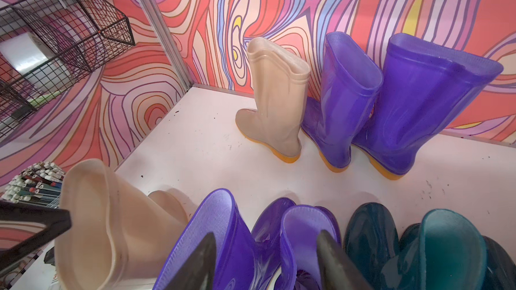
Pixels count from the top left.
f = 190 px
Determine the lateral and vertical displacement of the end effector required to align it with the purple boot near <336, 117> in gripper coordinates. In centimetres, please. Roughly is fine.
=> 13 cm to the right / 5 cm down
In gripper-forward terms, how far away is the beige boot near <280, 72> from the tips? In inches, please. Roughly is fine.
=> 12 in
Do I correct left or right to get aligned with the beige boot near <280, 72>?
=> Right
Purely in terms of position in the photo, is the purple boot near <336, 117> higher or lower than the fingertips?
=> Higher
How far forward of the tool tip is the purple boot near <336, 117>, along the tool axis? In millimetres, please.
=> 278 mm
